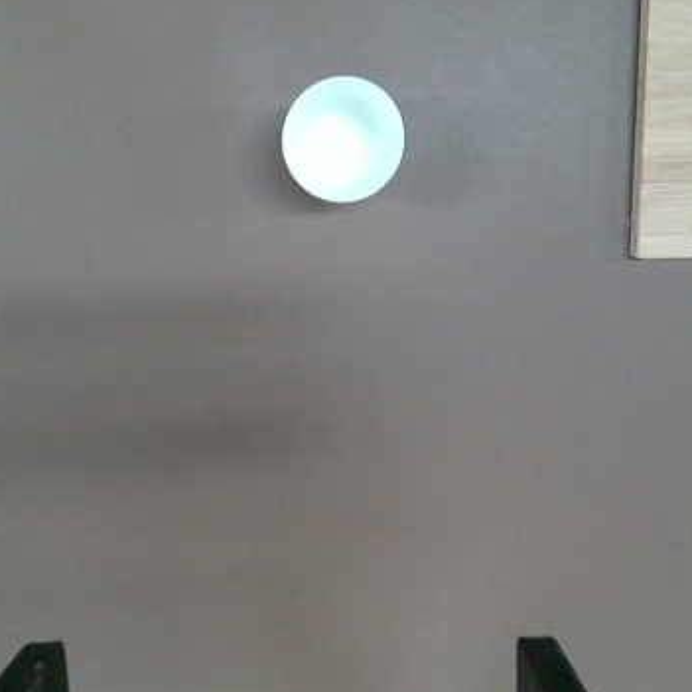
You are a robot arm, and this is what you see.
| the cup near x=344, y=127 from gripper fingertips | 0.41 m |
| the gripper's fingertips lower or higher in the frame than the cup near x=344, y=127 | lower |
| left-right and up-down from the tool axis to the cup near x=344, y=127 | right 0.02 m, then up 0.18 m |
